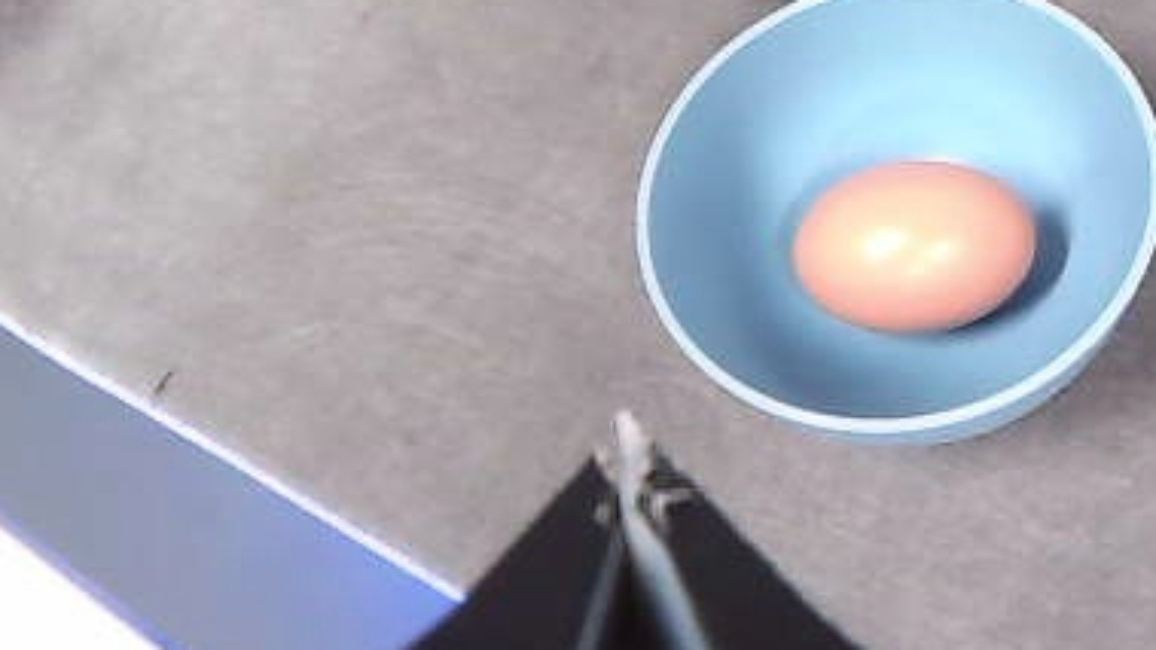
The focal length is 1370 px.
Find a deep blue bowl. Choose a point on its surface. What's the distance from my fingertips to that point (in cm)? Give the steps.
Where the fingertips would meet: at (630, 486), depth ≈ 13.4 cm
Deep blue bowl: at (706, 181), depth ≈ 35.5 cm
Forward = object depth - fingertip depth = 35.5 - 13.4 = 22.1 cm
Right of the fingertips ≈ 1.9 cm
Down from the fingertips ≈ -3.6 cm
Total distance = √(forward² + right² + down²) = √(22.1² + 1.9² + (-3.6)²) = 22.5 cm
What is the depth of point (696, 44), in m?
0.426
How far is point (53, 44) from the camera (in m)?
0.521
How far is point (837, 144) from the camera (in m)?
0.372
